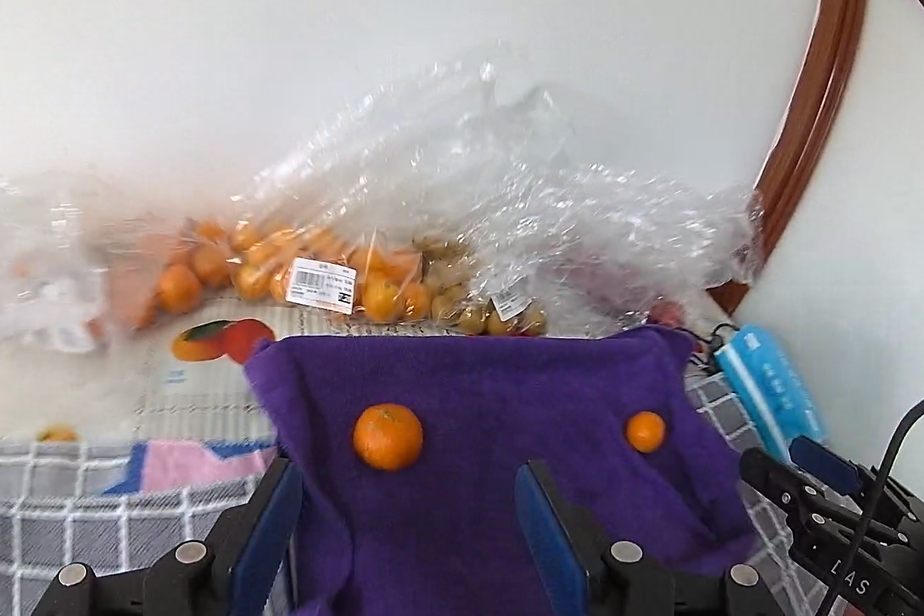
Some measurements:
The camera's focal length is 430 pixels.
Reading this photo right to left, which comes first, the larger orange at (388, 437) or the smaller orange at (645, 431)?
the smaller orange
Suppose the blue tissue pack moved straight down the image without any sideways drift. Would it end up in the left half of the frame?
no
To set a block down between the smaller orange at (645, 431) and the larger orange at (388, 437) in the image, which side of the smaller orange at (645, 431) should it go on, left or right?
left
